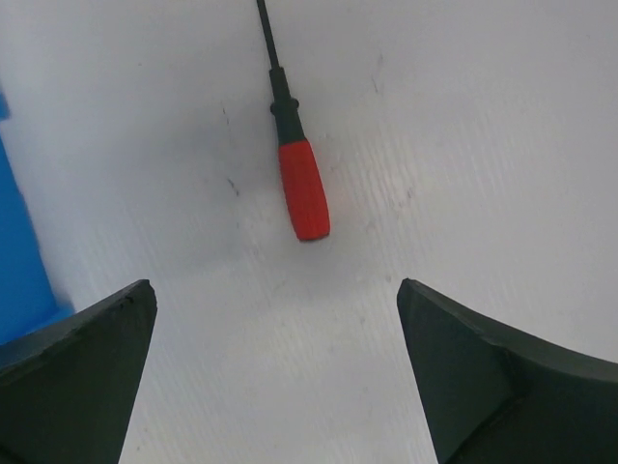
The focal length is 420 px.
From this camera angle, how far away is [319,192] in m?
0.235

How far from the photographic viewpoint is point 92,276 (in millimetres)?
259

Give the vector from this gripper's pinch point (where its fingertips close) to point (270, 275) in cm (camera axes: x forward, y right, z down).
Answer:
(11.4, -1.3, 0.8)

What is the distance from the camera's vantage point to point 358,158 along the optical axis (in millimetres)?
251

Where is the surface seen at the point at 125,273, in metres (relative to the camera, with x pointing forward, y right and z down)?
(0.259, -0.118, 0.026)

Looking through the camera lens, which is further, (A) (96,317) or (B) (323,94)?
(B) (323,94)

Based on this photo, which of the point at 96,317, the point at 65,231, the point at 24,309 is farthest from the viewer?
the point at 65,231

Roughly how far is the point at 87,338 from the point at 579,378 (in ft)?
0.315

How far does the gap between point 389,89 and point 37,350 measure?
0.722 feet

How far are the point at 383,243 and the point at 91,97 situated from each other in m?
0.196

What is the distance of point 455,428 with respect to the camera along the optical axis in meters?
0.104

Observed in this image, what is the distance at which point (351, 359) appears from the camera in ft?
0.901

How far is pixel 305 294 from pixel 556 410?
203mm

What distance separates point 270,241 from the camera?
258mm

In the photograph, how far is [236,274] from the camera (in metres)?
0.262

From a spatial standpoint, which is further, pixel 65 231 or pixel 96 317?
pixel 65 231

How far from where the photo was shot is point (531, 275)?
26.7cm

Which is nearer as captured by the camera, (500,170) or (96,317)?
(96,317)

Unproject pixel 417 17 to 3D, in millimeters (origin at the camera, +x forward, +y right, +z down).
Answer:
(239, 61, -120)

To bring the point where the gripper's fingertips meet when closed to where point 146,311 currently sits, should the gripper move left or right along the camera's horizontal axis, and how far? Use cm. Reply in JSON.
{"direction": "left", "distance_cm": 4.3}

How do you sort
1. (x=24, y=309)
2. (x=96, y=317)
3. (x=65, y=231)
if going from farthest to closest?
(x=65, y=231)
(x=24, y=309)
(x=96, y=317)

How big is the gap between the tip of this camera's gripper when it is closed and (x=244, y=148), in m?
0.124

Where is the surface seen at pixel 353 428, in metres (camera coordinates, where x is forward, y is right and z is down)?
(0.285, 0.030, 0.134)

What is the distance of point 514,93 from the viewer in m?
0.247

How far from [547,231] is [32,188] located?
0.318 metres

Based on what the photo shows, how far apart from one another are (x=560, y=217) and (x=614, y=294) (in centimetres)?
6.2

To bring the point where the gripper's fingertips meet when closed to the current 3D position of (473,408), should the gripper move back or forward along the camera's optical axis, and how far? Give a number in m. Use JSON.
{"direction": "back", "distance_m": 0.055}
